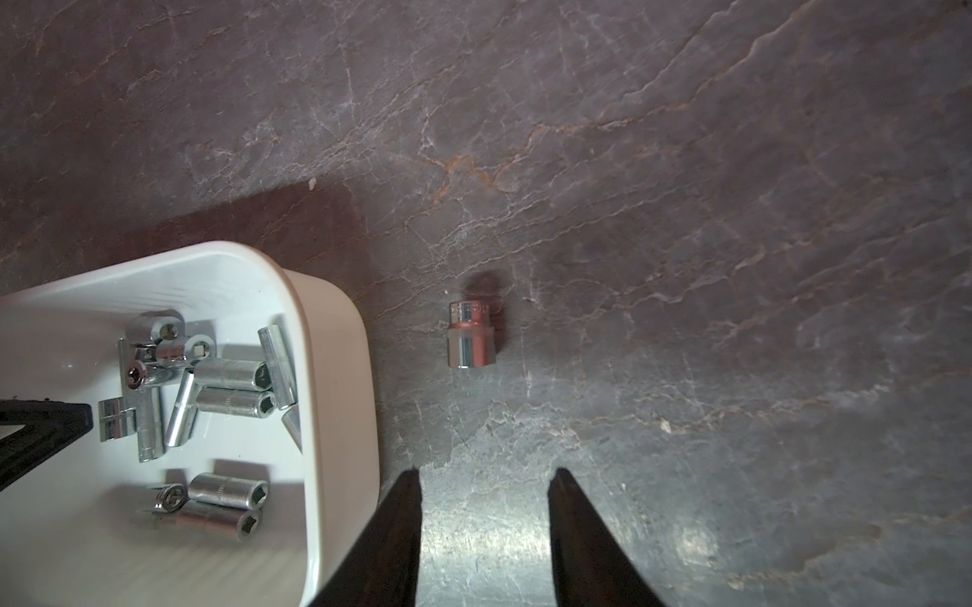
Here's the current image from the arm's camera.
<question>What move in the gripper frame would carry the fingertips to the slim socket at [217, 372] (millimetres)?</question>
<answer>163 left, 44 down, 106 forward</answer>
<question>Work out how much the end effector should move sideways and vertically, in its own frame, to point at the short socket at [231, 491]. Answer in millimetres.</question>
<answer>152 left, 102 down</answer>
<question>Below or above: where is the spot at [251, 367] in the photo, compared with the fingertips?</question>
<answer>Above</answer>
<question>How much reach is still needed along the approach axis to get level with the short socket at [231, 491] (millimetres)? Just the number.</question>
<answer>72</answer>
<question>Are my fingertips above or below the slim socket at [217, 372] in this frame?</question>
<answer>Below</answer>
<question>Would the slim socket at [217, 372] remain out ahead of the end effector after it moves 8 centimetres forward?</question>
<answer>Yep</answer>
